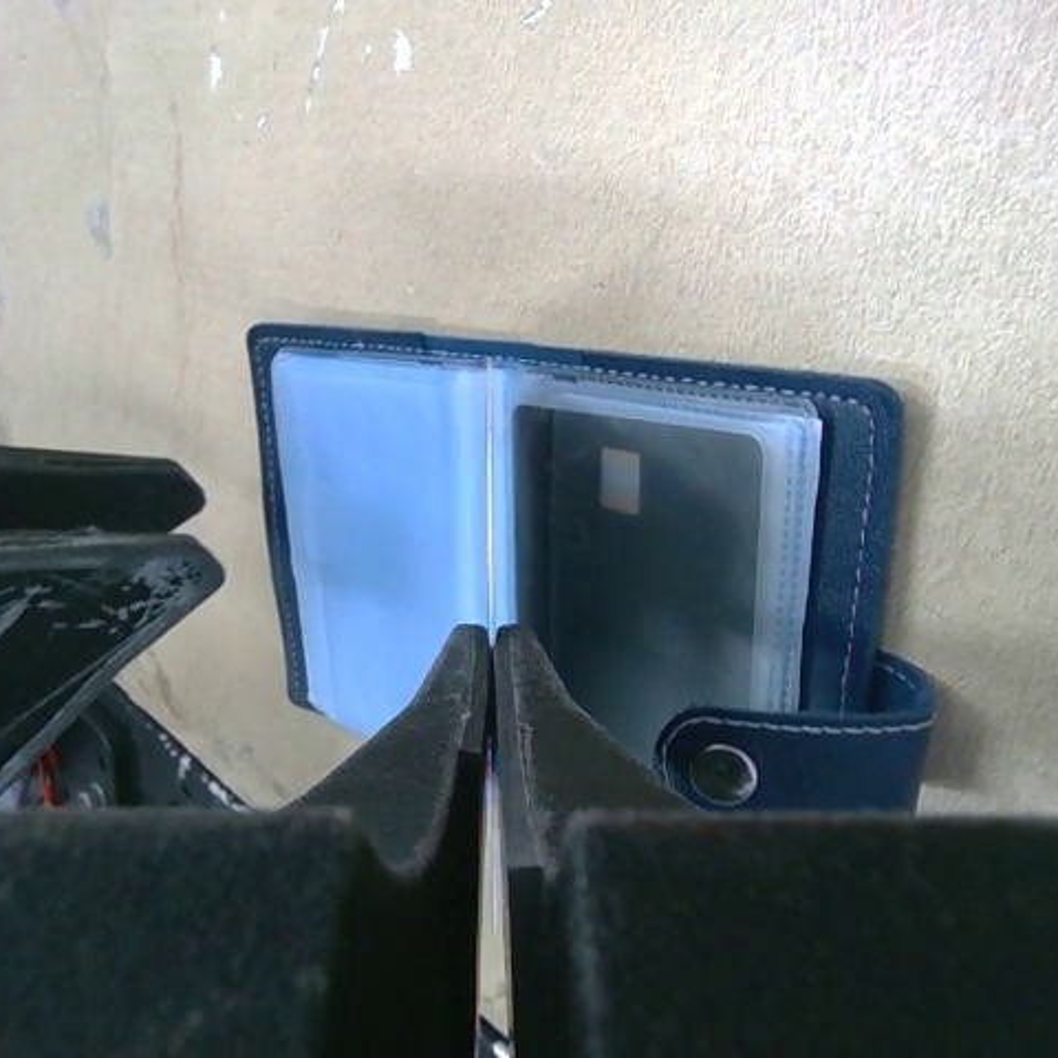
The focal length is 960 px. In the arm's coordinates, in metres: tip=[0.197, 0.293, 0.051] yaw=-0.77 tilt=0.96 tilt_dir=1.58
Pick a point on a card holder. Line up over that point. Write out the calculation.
Card holder: at (618, 501)
Spot straight below the gripper: (634, 590)
Gap right in the image ~ -0.004 m
Gap up in the image ~ 0.016 m
Image right, in the arm's axes = (cos(yaw), sin(yaw)) = (cos(-0.77), sin(-0.77)) = (0.718, -0.696)
Image up, in the arm's axes = (-sin(yaw), cos(yaw)) = (0.696, 0.718)
Move = gap right * image right + gap up * image up = -0.004 * (0.718, -0.696) + 0.016 * (0.696, 0.718) = (0.008, 0.014) m
Target = tip + move = (0.197, 0.293) + (0.008, 0.014) = (0.205, 0.307) m
Distance to move = sqrt(0.008**2 + 0.014**2) = 0.016 m
Lined up already (within 0.02 m)? 0.016 < 0.02, so yes
